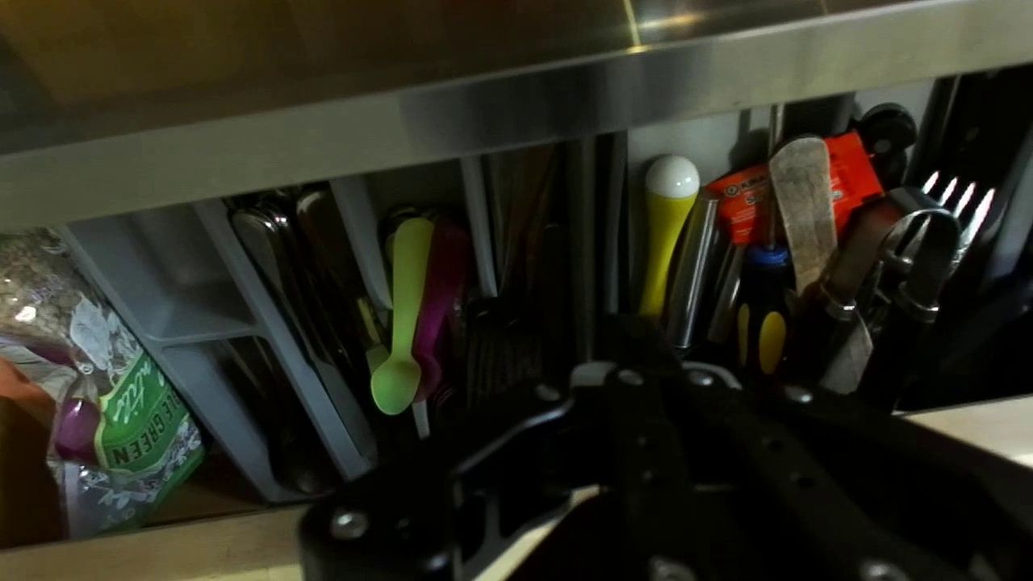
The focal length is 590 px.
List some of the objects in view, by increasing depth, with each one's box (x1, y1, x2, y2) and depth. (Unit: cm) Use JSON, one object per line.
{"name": "red packet", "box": [706, 132, 883, 245], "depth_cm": 29.2}
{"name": "yellow handled tool", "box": [638, 156, 700, 320], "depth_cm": 30.3}
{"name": "green plastic food bag", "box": [0, 229, 203, 537], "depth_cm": 31.7}
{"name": "metal fork", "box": [897, 172, 996, 274], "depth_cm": 32.3}
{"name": "metal tongs", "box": [781, 187, 960, 409], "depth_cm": 33.2}
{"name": "purple plastic spoon", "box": [412, 219, 470, 401], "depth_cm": 33.4}
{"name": "gray cutlery tray", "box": [57, 158, 496, 503], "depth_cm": 34.5}
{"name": "green plastic spoon", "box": [370, 218, 433, 415], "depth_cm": 39.4}

